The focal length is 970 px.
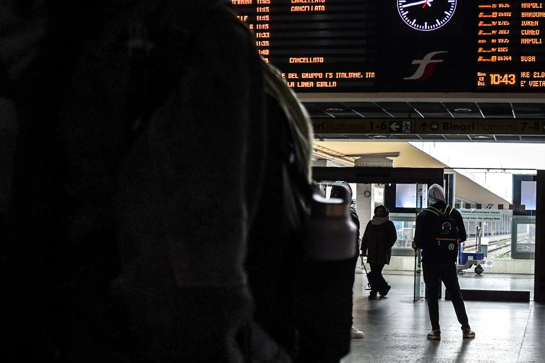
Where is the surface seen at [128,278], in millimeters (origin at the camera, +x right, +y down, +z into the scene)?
(-172, 115, 1170)

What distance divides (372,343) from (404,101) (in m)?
3.97

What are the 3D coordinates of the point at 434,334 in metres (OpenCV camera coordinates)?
(1.75, 1.65, 10.50)

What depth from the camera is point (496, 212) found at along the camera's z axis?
70.1 ft

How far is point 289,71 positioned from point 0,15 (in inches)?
400

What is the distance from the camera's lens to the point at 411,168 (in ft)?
54.3

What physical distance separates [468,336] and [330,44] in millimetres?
3619

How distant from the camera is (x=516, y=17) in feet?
34.9

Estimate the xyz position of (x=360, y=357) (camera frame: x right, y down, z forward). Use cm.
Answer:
(81, 163, 901)

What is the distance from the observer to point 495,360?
29.7 feet

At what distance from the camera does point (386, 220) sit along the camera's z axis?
682 inches

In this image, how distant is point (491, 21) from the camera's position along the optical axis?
1068cm

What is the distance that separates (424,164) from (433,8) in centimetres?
1919

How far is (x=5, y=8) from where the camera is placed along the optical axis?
1162 millimetres

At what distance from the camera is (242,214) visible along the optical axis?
118cm

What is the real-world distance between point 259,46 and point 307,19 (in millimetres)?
625

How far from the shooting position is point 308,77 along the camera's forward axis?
11.2 metres

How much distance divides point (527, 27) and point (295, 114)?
9798 mm
